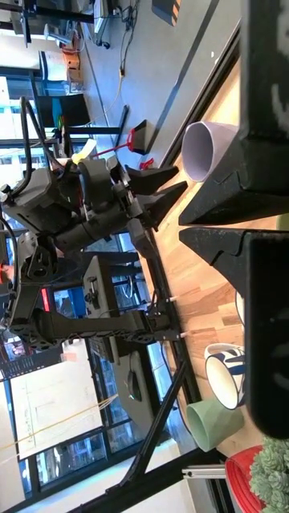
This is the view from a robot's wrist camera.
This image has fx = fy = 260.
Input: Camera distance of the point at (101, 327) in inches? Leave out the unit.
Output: 25.5
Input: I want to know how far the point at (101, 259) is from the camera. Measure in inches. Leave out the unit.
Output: 44.7
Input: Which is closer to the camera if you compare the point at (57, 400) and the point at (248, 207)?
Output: point at (248, 207)
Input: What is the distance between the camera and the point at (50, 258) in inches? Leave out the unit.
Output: 15.1
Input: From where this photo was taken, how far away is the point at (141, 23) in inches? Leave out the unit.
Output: 97.5
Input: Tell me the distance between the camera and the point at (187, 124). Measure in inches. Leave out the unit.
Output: 21.8
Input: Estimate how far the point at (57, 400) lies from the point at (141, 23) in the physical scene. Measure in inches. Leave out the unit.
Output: 157.9
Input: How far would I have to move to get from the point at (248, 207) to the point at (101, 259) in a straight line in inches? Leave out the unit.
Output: 42.7
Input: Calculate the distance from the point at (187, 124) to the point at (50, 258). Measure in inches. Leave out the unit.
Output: 15.8
